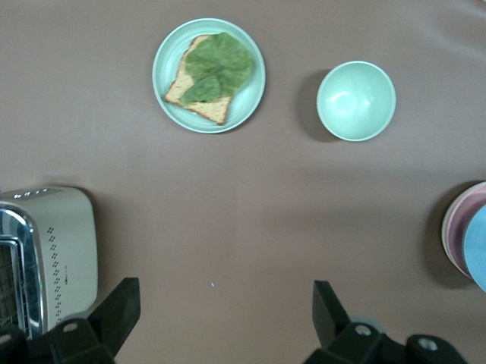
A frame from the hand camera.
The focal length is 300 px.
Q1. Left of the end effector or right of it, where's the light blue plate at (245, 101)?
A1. right

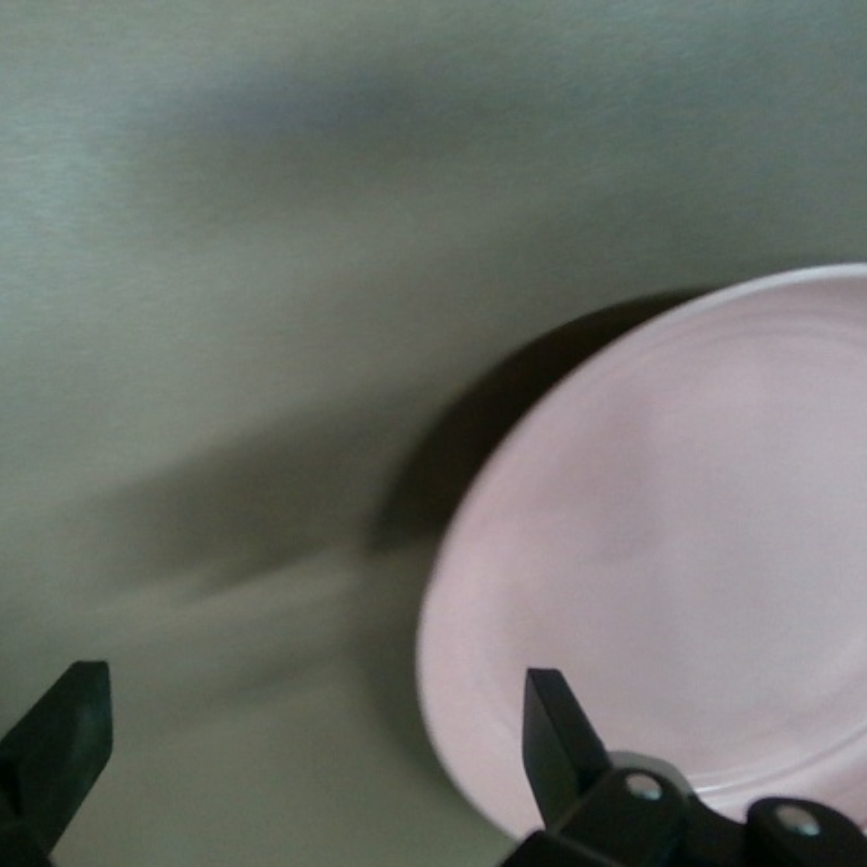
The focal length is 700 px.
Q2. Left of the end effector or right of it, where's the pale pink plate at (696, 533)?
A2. right

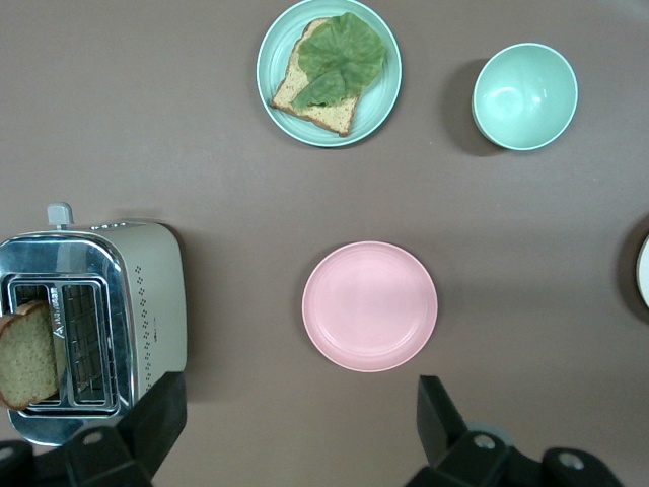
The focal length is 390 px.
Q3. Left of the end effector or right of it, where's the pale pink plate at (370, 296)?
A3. right

